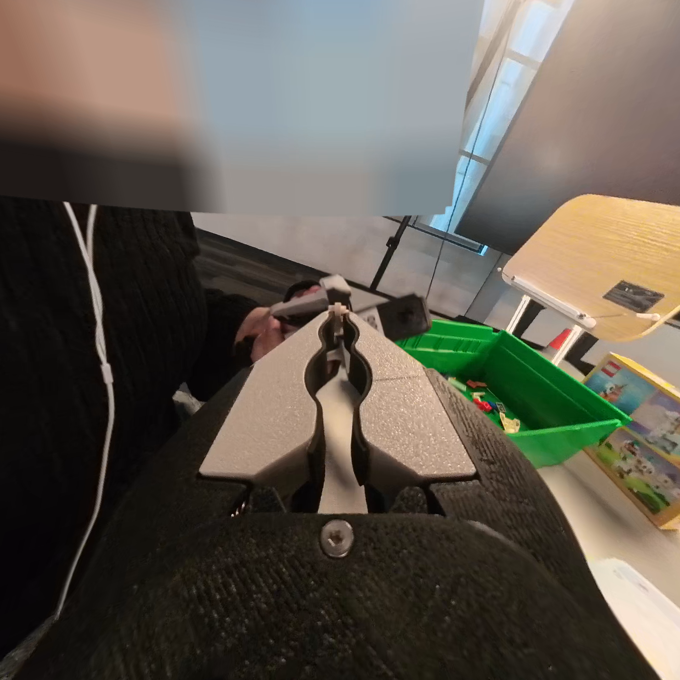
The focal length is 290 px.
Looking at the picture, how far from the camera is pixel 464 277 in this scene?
297.4 cm

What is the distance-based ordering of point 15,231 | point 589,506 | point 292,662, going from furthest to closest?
point 589,506
point 15,231
point 292,662

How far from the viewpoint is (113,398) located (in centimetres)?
17.8

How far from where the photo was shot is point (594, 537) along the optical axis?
31.6 centimetres

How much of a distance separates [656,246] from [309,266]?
9.147 ft

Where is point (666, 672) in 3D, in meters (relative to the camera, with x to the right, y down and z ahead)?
(0.237, 0.242, 0.207)

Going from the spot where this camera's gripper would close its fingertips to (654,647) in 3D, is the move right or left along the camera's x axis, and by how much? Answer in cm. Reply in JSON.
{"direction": "right", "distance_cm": 24.4}

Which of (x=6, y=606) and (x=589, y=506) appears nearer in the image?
(x=6, y=606)

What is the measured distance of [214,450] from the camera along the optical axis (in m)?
0.07

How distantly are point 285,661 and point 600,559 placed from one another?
419mm

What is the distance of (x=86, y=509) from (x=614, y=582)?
1.448 feet

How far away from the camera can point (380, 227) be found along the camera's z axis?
2.79 metres

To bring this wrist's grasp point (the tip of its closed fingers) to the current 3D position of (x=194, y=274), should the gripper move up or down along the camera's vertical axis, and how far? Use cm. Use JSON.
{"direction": "up", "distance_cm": 5.1}

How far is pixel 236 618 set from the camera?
0.04m

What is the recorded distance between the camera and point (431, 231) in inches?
110.15

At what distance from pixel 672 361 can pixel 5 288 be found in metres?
4.82

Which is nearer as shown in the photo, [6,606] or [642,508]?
[6,606]

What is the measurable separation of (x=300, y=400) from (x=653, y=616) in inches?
15.34

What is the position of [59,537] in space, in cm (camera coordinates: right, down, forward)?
(-16.6, 11.7, 16.9)

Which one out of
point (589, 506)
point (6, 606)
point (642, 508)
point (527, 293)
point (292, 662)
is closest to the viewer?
point (292, 662)

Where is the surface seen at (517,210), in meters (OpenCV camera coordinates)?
(0.849, -0.618, 1.362)

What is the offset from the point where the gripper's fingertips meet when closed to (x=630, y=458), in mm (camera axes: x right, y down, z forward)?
(407, 179, 246)

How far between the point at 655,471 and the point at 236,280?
2382mm

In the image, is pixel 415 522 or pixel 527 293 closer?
pixel 415 522

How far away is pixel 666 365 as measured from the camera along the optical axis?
3.14 meters

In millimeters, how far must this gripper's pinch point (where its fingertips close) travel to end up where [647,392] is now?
505

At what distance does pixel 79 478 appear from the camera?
6.50 inches
